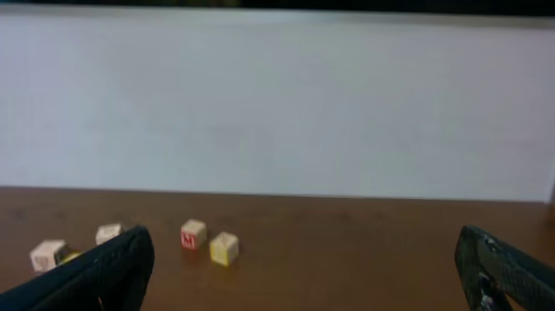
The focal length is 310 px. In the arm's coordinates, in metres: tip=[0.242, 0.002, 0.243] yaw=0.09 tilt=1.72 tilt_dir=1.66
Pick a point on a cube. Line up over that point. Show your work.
Cube: pixel (225, 242)
Going straight down, the gripper lands: below the image
Error right in the image ~ -0.114 m
Error up in the image ~ 0.310 m
Image right, in the arm's axes = (cos(yaw), sin(yaw)) = (cos(0.09), sin(0.09)) = (0.996, 0.090)
Image up, in the arm's axes = (-sin(yaw), cos(yaw)) = (-0.090, 0.996)
Move = error right * image right + error up * image up = -0.114 * (0.996, 0.090) + 0.310 * (-0.090, 0.996) = (-0.141, 0.298) m
Goal = tip + move = (0.242, 0.002) + (-0.141, 0.298) = (0.101, 0.300) m
Length of the move = sqrt((-0.141)**2 + 0.298**2) = 0.330 m
Lined up to begin with (within 0.02 m)? 0.330 >= 0.02, so no
